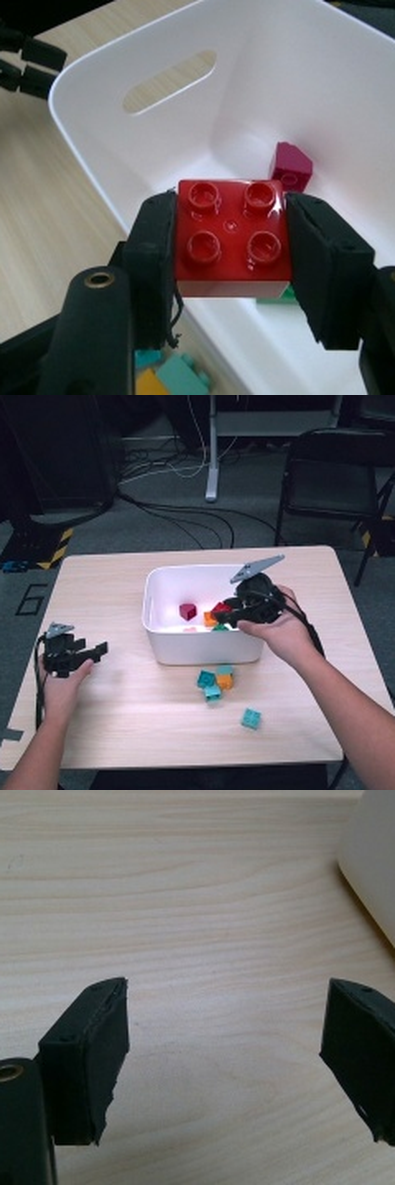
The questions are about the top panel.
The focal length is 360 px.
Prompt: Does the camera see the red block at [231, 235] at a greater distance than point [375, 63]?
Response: No.

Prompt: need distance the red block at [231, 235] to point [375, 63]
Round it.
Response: 18 cm.

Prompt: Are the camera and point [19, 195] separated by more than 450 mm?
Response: No.

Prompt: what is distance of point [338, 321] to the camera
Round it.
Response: 8 cm.

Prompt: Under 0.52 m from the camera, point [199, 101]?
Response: Yes.

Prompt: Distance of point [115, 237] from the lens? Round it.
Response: 31 cm.

